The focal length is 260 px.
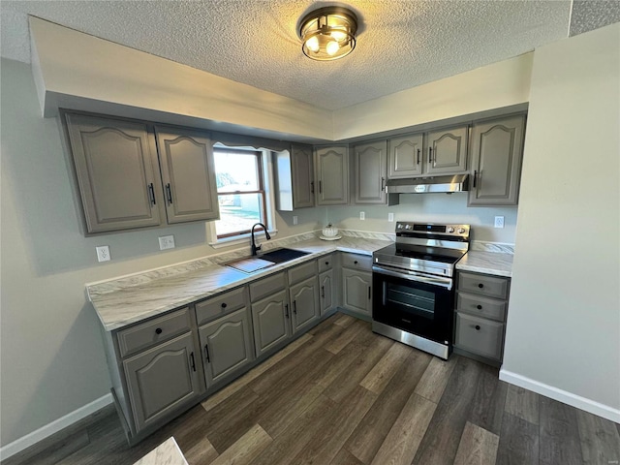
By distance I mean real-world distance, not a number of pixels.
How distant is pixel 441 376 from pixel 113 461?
2373mm

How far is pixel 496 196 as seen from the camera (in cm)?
219

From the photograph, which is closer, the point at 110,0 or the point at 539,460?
the point at 110,0

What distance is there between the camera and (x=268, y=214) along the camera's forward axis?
301cm

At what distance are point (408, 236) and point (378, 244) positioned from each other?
1.15ft

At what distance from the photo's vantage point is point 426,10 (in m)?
1.28

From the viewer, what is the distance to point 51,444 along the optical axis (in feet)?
5.53

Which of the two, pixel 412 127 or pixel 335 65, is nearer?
pixel 335 65

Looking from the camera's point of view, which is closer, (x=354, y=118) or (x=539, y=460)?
(x=539, y=460)

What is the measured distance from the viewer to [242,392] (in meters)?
2.04

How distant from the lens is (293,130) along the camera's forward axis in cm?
245

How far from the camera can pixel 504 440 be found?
62.3 inches

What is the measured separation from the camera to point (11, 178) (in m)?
1.53

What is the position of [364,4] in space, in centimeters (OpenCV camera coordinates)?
(26, -110, 122)

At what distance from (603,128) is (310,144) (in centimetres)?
235

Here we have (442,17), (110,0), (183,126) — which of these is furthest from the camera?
(183,126)

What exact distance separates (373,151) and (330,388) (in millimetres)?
2373

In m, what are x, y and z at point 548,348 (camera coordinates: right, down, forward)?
(1.73, 0.84, 1.85)

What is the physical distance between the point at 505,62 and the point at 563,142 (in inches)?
29.0

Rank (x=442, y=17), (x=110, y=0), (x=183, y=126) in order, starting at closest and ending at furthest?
1. (x=110, y=0)
2. (x=442, y=17)
3. (x=183, y=126)

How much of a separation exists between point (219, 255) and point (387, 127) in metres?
2.07

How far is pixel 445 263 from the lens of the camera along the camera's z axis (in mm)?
2188

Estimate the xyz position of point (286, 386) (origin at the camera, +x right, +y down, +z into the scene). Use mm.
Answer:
(-194, 1258, 2090)
